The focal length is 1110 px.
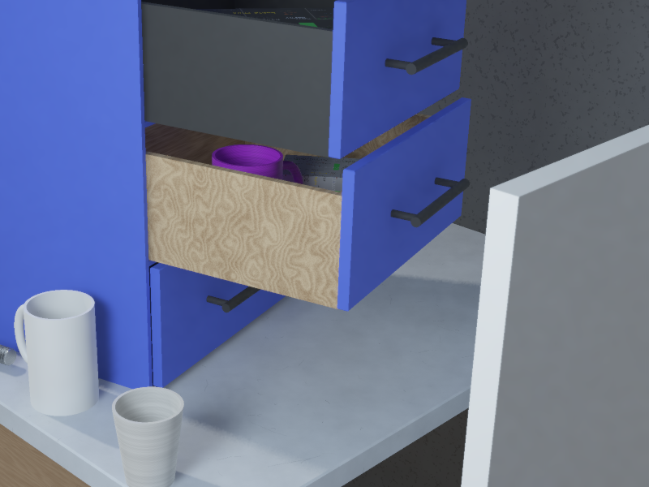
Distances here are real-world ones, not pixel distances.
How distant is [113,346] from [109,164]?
0.695 ft

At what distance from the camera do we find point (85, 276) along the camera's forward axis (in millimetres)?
1207

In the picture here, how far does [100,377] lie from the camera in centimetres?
124.8

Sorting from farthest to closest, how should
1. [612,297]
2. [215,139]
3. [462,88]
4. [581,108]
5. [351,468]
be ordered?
[462,88], [581,108], [215,139], [351,468], [612,297]

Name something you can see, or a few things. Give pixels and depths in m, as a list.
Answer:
- cup (148, 440): 1.024 m
- mug (59, 351): 1.145 m

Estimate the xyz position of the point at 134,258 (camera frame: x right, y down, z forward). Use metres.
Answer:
(-0.199, 0.016, 1.165)

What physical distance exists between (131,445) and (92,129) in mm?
325

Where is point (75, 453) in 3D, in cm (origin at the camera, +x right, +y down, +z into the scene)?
(-24.9, 21.0, 111.4)

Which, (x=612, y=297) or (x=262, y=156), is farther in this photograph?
(x=262, y=156)

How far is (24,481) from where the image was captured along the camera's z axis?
211.3 cm

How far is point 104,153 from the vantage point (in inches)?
44.75

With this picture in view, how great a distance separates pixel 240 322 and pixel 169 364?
15.0 centimetres

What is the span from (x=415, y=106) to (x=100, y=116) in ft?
1.059

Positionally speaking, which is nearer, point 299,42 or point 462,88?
point 299,42

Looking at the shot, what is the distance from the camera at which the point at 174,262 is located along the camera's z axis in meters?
1.155

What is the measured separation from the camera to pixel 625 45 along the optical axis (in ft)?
4.743

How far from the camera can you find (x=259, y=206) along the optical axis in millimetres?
1080

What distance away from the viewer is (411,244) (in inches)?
46.72
